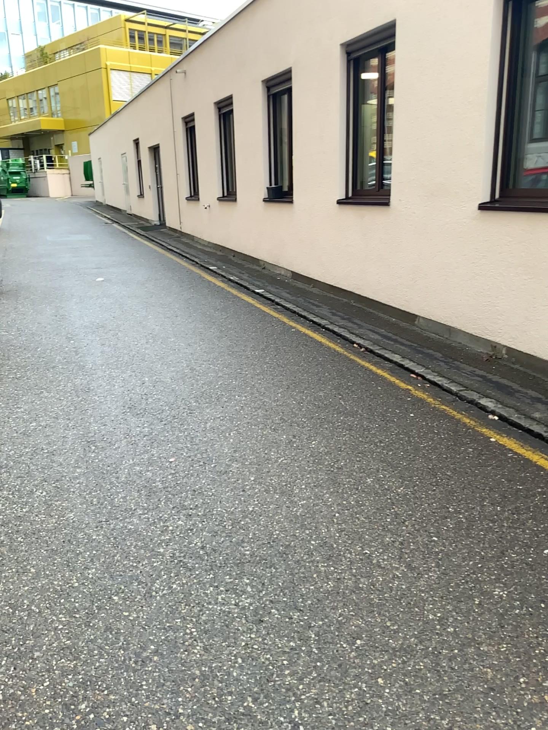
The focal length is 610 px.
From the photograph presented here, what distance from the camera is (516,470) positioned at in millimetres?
3334

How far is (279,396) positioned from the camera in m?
4.40

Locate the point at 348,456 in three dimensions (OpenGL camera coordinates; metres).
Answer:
(0.43, -0.57, -3.48)

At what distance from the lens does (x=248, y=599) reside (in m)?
2.29

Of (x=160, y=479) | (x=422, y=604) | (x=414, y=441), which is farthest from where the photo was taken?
(x=414, y=441)

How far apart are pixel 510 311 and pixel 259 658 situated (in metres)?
3.76

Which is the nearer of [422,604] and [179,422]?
[422,604]

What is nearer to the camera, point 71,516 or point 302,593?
point 302,593

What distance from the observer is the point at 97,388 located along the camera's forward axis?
4469mm

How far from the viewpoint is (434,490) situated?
3104mm

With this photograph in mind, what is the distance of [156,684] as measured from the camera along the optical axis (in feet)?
6.23

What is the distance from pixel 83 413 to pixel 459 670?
2.84 meters

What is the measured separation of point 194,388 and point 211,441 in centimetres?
96

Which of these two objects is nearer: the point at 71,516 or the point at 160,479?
the point at 71,516

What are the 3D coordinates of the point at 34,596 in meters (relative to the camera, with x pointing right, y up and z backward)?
(-0.90, -0.90, -2.28)

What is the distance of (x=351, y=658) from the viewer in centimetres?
200

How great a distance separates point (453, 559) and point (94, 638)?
1.45m

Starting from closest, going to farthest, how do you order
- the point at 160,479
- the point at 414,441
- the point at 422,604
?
1. the point at 422,604
2. the point at 160,479
3. the point at 414,441

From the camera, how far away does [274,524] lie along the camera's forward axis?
9.12 ft

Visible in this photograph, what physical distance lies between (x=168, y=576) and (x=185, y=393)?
2.10 m

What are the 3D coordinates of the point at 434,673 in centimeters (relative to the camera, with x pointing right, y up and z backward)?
(52, -102, -195)

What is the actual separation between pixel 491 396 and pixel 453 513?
1731 mm

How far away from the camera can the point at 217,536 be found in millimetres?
2686
